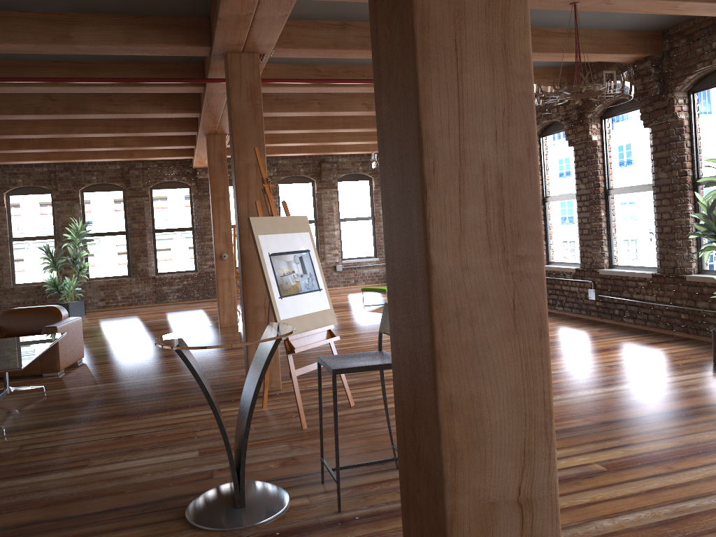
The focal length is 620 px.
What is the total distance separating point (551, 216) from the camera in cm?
947

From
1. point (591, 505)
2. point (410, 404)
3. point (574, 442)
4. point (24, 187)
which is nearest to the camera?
point (410, 404)

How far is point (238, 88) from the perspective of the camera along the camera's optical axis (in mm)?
5568

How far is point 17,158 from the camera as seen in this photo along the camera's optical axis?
38.3ft

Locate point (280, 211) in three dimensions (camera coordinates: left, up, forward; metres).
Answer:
(1.89, 0.69, 15.14)

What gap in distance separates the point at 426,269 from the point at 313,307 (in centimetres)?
365

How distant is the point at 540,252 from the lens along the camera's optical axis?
1413 millimetres

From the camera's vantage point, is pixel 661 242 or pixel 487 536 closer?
pixel 487 536

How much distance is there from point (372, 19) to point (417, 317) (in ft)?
2.51

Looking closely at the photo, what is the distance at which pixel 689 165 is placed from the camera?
679 cm

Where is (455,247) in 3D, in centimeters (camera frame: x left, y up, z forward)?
(-21, -2, 136)

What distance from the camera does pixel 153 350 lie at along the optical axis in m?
8.21

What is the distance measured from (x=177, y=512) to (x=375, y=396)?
227 cm

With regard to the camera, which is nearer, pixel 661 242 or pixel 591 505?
pixel 591 505

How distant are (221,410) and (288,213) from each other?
5.65 ft

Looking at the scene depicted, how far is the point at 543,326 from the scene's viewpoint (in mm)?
1415

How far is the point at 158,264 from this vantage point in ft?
47.0

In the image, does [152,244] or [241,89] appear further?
[152,244]

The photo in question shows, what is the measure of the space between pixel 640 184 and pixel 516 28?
22.9 ft

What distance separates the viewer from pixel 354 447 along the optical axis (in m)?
4.05

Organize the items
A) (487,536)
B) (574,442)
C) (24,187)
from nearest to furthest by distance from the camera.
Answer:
(487,536), (574,442), (24,187)

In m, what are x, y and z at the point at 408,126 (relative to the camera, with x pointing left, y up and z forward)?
(-0.11, 0.25, 1.39)

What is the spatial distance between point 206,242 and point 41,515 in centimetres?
1139
